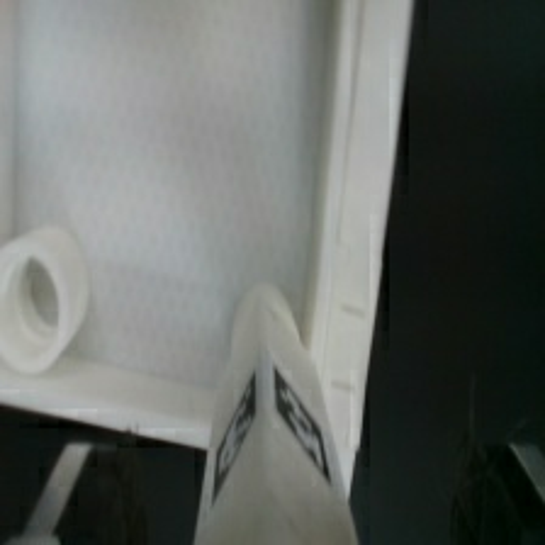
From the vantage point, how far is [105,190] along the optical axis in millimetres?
183

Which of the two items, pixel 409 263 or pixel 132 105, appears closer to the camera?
pixel 132 105

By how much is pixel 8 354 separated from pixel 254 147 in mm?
119

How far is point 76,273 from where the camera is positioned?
174 millimetres

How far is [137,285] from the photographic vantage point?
0.622ft

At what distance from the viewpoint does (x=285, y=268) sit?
19.6 cm

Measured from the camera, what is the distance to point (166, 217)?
187mm

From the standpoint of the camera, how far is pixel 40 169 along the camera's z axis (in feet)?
0.588

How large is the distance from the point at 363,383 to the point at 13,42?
181 millimetres

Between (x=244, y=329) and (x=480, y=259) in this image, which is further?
(x=480, y=259)

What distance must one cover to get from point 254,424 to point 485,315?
16.5cm

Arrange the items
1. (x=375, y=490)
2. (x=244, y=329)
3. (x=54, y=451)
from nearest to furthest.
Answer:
(x=244, y=329)
(x=54, y=451)
(x=375, y=490)

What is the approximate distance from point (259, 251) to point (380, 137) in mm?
66

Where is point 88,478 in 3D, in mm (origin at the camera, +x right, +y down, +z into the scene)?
(-36, 22, 73)

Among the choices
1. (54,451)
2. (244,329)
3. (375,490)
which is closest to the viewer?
(244,329)

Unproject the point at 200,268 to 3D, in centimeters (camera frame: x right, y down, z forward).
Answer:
(-3.8, 0.0, 19.2)

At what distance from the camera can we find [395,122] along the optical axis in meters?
0.167

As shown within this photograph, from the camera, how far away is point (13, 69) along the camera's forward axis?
0.567 feet

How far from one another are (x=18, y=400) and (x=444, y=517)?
0.223 metres

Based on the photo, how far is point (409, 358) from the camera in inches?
8.29

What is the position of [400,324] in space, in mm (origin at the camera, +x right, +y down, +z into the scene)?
(67, 17, 208)

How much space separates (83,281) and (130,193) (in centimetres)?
3.1

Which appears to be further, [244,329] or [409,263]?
[409,263]
